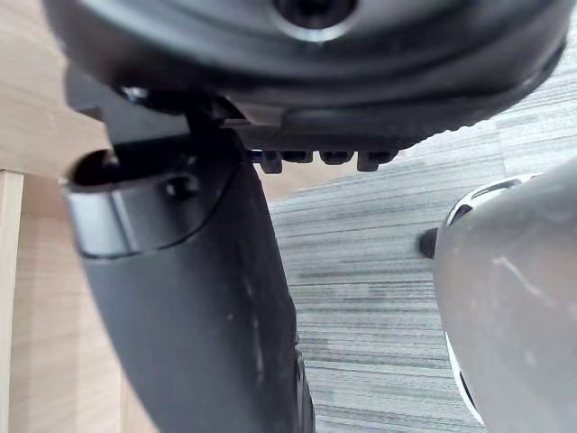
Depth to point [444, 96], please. Approximately 5.5 cm
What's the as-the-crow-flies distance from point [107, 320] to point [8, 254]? Approximately 35.5 cm
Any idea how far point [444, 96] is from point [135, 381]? Approximately 9.6 cm
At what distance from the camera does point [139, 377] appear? Approximately 6.6 cm
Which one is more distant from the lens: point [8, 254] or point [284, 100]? Point [8, 254]
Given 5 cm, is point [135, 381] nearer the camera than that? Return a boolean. False
